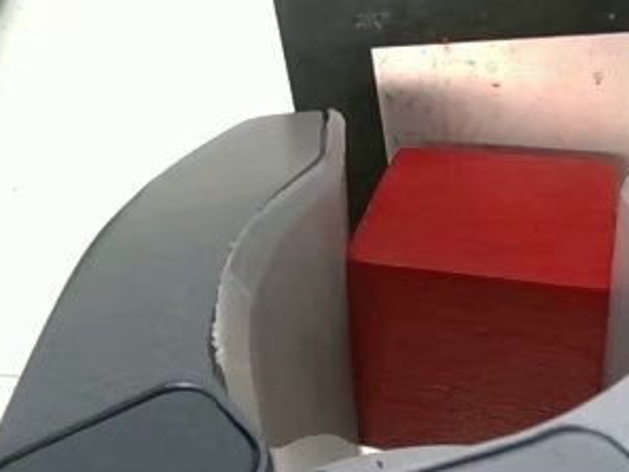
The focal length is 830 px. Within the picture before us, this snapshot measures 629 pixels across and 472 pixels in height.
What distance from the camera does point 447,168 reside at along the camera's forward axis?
14.8cm

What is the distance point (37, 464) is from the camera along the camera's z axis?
72 millimetres

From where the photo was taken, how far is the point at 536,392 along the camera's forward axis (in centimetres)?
12.3

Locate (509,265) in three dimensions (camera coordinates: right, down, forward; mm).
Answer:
(29, 4, 120)

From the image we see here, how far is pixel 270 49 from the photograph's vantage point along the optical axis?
0.164 m

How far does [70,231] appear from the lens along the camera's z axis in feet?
0.680

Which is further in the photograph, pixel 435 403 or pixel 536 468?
pixel 435 403

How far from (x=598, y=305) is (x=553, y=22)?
5.7 cm

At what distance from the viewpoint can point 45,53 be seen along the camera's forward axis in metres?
0.181

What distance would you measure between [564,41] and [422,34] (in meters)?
0.026

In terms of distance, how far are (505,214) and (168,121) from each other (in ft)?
0.269

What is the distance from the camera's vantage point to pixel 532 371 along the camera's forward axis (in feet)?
0.399

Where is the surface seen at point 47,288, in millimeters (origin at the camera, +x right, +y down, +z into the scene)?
(-70, 14, 221)

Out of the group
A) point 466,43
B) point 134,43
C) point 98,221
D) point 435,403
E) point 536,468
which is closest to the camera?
point 536,468

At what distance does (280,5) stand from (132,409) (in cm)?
10.4

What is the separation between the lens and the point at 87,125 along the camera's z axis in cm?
18.8

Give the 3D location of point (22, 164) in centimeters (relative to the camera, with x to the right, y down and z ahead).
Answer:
(-7.0, -1.7, 20.0)

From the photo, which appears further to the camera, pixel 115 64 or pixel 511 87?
pixel 115 64

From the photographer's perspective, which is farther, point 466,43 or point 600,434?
point 466,43

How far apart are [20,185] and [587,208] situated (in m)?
0.137

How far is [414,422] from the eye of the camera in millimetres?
134

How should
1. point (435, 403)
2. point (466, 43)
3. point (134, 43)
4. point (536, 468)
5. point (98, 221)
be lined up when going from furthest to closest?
point (98, 221), point (134, 43), point (466, 43), point (435, 403), point (536, 468)
